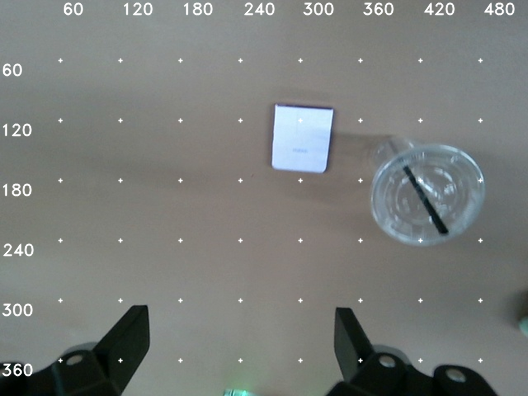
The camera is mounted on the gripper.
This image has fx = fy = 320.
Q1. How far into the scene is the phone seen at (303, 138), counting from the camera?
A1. Looking through the camera, the phone seen at (303, 138) is about 16.7 in away.

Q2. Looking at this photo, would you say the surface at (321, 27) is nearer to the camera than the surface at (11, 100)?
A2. yes

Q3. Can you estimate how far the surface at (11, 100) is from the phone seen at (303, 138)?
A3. The straight-line distance between the phone seen at (303, 138) and the surface at (11, 100) is 17.5 in.

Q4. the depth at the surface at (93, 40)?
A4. The distance from the camera to the surface at (93, 40) is 16.8 in.

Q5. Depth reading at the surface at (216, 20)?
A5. The surface at (216, 20) appears at a camera distance of 15.6 in.

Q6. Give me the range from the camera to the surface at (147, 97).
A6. The surface at (147, 97) is at a depth of 17.6 in.

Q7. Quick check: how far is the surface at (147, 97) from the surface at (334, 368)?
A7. A string stretched from the surface at (147, 97) to the surface at (334, 368) would measure 22.0 in.

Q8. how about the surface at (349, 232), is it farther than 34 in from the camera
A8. no

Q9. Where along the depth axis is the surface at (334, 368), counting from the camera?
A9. The surface at (334, 368) is at a depth of 23.1 in.

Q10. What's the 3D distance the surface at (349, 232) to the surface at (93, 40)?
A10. The Euclidean distance from the surface at (349, 232) to the surface at (93, 40) measures 17.6 in.

